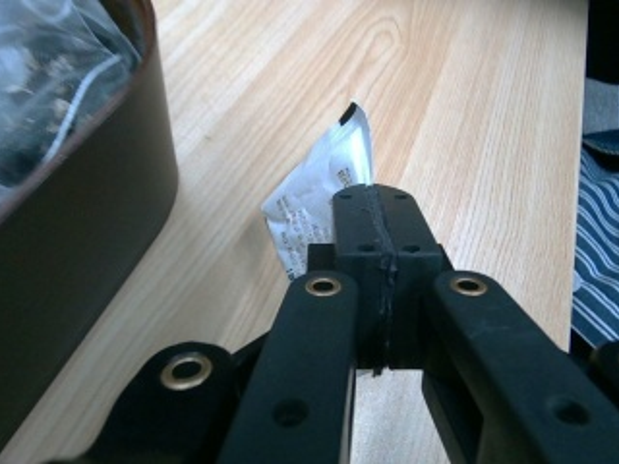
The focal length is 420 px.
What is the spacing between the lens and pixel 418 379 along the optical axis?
5.46 inches

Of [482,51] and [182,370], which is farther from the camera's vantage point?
[482,51]

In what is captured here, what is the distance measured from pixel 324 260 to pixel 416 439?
0.246 ft

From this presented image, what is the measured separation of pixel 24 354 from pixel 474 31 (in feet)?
0.863

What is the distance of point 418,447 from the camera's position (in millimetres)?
129

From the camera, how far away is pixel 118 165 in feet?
0.348

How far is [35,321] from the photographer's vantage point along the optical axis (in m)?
0.102

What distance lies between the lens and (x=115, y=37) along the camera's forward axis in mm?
115

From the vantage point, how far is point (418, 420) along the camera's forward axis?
13.3 cm

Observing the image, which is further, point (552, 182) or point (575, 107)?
point (575, 107)

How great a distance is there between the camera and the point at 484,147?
0.197 metres

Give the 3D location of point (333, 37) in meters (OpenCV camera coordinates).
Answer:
(0.013, -0.101, 0.217)

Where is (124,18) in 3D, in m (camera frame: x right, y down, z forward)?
(-0.049, -0.057, 0.116)

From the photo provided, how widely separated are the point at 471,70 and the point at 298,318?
8.16 inches

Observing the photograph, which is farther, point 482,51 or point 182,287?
point 482,51

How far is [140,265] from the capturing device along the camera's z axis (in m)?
0.143

